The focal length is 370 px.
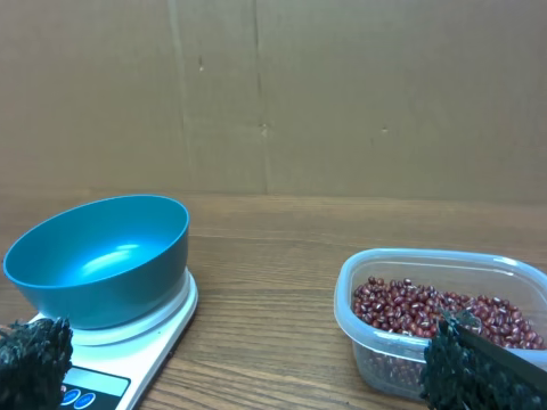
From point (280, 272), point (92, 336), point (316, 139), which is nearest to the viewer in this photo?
point (92, 336)

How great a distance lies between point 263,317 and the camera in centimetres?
37.6

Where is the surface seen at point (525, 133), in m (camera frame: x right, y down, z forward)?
(0.354, -0.100, 0.534)

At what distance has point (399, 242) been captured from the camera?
49.4 cm

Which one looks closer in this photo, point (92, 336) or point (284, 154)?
point (92, 336)

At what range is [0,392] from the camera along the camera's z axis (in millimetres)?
66

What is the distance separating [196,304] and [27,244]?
17.9cm

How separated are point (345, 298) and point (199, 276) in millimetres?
218

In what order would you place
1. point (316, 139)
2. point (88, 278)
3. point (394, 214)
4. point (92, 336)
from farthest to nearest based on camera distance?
point (316, 139), point (394, 214), point (88, 278), point (92, 336)

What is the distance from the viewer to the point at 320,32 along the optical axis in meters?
0.540

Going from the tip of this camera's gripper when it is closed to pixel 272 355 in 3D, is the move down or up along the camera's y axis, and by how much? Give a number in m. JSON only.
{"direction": "down", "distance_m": 0.101}

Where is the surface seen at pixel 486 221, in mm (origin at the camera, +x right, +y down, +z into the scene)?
(298, 23, 535)

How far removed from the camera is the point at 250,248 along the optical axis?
500 millimetres

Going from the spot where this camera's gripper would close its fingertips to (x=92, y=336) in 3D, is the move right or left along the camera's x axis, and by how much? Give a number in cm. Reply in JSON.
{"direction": "left", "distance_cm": 14.8}

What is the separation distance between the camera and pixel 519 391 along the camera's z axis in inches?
2.67

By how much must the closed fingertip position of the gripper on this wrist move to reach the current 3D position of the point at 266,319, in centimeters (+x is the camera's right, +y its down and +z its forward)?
(-0.2, 8.1, 28.0)

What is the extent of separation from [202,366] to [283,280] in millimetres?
142

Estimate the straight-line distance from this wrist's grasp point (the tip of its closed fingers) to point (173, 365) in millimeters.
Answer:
269

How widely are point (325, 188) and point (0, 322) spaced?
1.598 feet

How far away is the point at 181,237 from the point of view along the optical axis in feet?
1.070

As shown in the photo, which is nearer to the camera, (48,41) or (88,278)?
(88,278)

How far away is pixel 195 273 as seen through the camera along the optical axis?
452 mm

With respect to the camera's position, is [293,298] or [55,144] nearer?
[293,298]

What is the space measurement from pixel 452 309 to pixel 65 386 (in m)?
0.322

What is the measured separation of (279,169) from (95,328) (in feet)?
1.340

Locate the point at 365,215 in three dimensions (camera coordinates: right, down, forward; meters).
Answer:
(0.138, 0.016, 0.569)

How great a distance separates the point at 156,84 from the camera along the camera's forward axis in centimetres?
63.3
